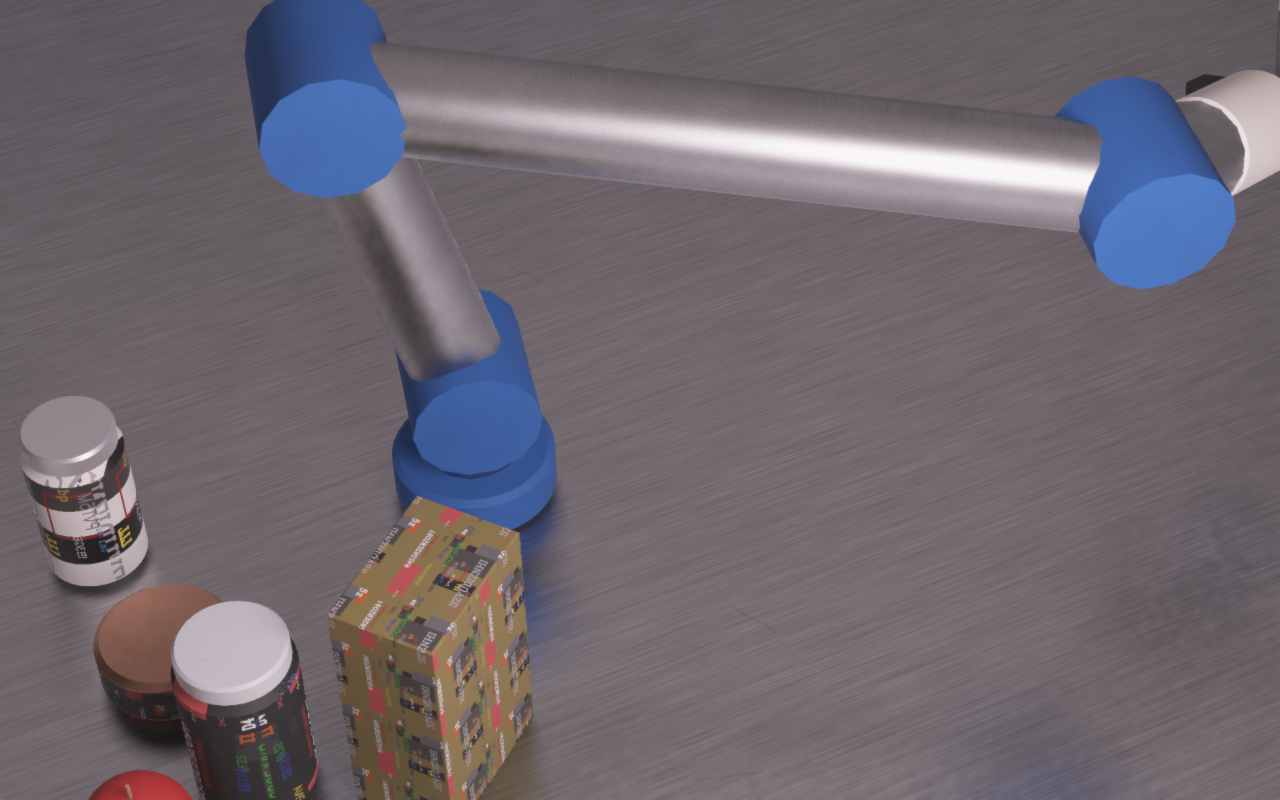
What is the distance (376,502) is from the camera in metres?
1.580

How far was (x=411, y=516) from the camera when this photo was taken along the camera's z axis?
1.347 metres

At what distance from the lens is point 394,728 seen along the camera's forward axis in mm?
1343

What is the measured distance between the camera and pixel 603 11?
1.961m

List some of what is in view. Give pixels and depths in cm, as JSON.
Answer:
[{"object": "box", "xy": [433, 657], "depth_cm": 127.9}]

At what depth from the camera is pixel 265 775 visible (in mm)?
1369

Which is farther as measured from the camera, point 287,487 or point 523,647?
point 287,487

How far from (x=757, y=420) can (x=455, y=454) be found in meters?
0.229

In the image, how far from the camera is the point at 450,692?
131.6cm

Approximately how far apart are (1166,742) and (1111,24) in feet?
2.349

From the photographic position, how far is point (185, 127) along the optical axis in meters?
1.863

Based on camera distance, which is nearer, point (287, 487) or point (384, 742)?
point (384, 742)

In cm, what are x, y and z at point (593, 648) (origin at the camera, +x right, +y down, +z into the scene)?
(-2.9, 15.3, 149.0)

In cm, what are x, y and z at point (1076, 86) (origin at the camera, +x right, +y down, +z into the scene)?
(33.9, -24.3, 188.0)

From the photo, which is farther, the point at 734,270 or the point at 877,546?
the point at 734,270

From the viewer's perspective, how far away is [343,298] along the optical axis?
1.721 meters

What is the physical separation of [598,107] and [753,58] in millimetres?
617

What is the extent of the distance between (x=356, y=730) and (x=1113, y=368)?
603mm
